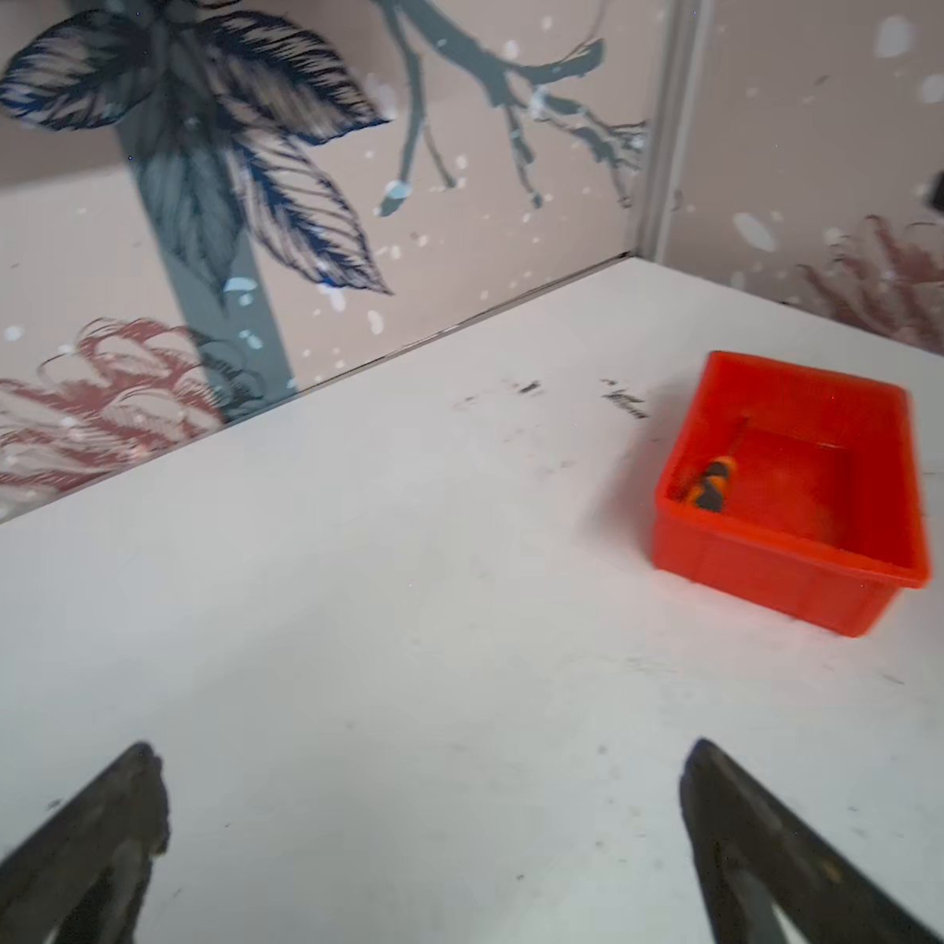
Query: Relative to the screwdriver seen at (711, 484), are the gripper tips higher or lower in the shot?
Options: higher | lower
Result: lower
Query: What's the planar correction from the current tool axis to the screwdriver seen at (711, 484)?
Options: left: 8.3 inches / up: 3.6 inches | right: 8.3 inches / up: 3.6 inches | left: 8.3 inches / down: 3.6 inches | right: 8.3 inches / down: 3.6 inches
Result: right: 8.3 inches / down: 3.6 inches
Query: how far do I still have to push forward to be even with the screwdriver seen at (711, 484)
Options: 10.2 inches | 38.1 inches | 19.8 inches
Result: 10.2 inches
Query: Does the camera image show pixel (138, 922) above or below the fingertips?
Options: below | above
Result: below
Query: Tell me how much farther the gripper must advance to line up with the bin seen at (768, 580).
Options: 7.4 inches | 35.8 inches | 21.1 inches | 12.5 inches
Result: 7.4 inches
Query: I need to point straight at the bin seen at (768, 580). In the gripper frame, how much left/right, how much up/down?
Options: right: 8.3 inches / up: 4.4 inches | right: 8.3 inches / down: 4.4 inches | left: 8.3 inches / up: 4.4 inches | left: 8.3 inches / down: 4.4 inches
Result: right: 8.3 inches / down: 4.4 inches
